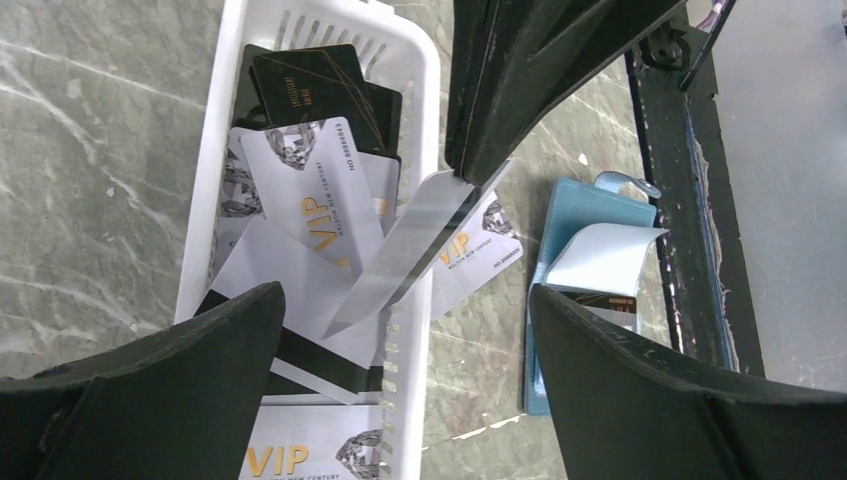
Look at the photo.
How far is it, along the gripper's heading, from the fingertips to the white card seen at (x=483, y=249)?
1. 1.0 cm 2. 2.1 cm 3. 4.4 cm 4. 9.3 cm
4. 9.3 cm
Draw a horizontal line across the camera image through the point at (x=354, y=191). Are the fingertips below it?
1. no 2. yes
2. yes
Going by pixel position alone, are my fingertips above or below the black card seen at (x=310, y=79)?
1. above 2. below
2. below
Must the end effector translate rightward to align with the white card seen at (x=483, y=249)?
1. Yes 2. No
1. Yes
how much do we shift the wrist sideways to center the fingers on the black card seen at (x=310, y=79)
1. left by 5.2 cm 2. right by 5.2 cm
1. left by 5.2 cm
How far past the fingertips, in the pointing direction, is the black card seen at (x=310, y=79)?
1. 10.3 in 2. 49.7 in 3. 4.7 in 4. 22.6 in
3. 4.7 in
